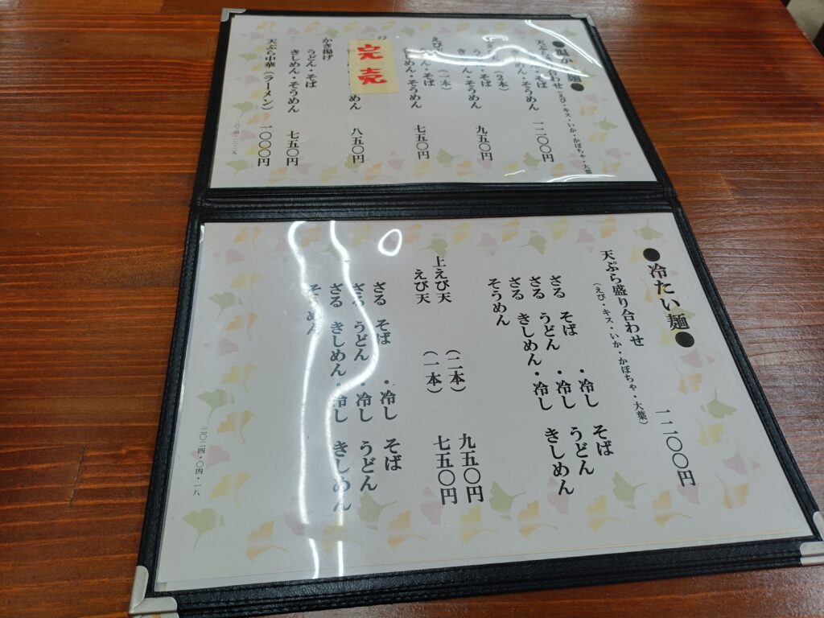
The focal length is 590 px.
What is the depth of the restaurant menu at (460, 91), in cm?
44.7
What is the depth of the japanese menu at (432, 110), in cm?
44.7
